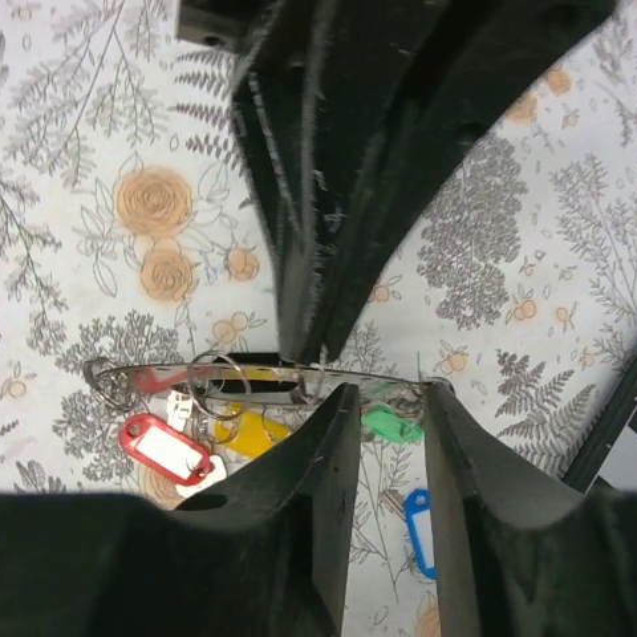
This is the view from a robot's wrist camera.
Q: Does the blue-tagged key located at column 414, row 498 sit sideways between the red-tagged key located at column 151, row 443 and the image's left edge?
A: No.
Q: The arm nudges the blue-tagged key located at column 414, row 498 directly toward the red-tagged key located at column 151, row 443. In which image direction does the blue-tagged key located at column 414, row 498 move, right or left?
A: Left.
